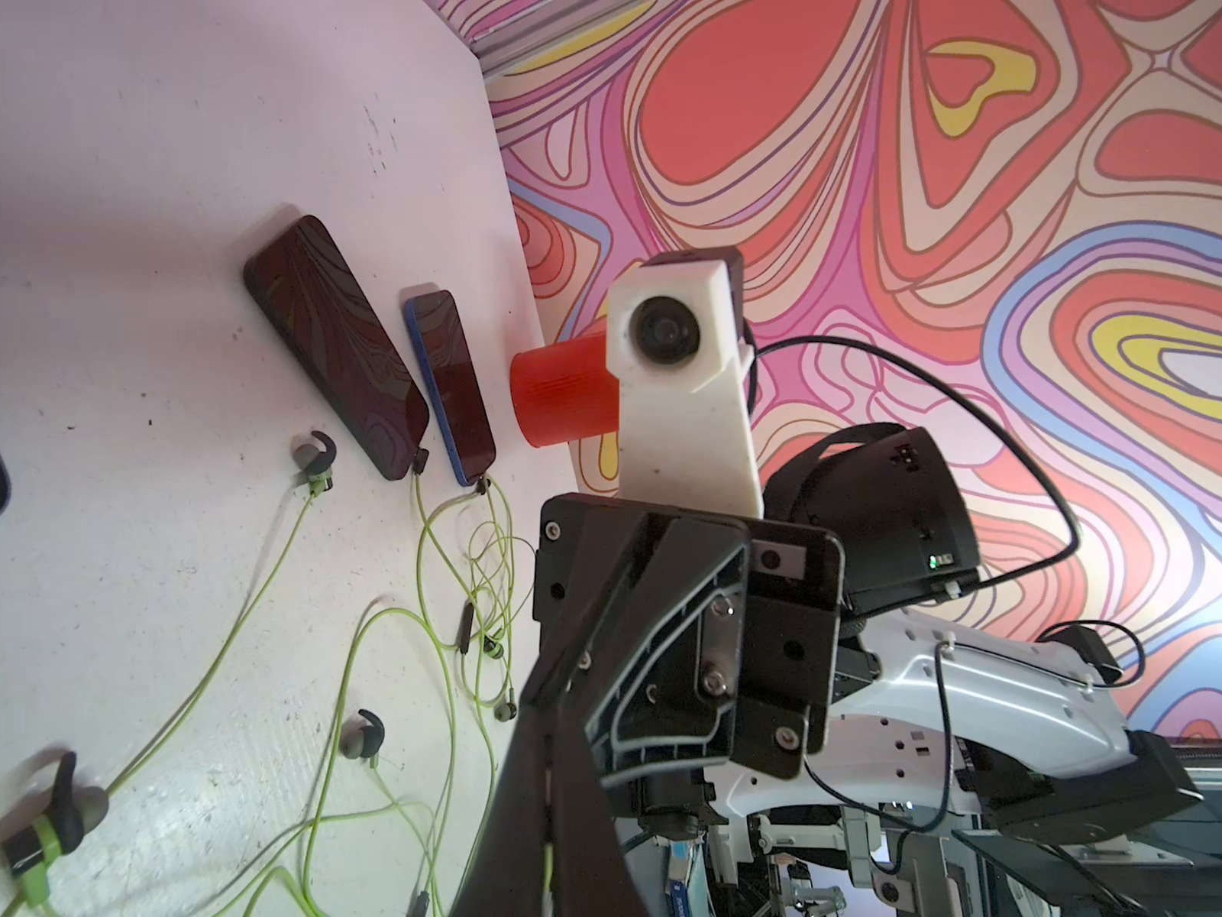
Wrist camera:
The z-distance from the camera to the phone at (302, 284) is 28.1 centimetres.
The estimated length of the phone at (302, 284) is 14.3 centimetres.
